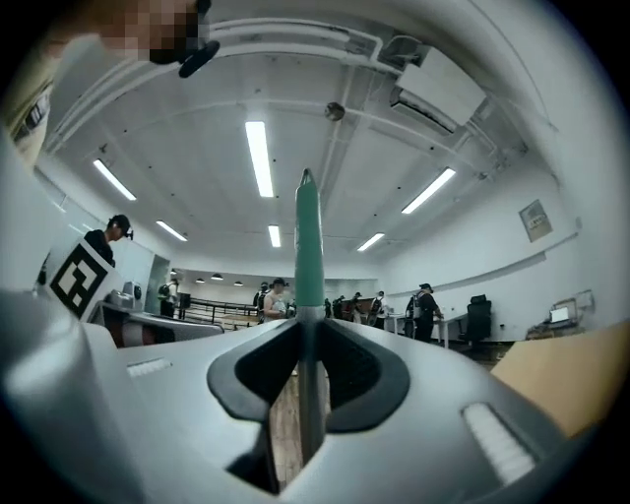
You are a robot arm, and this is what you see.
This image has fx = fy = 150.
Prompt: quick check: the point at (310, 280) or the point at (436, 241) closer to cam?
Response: The point at (310, 280)

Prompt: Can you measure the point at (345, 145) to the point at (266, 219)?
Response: About 2.96 m

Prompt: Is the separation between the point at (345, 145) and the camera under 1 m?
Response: No

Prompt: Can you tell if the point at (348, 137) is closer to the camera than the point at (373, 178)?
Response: Yes

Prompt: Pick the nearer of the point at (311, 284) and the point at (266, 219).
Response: The point at (311, 284)

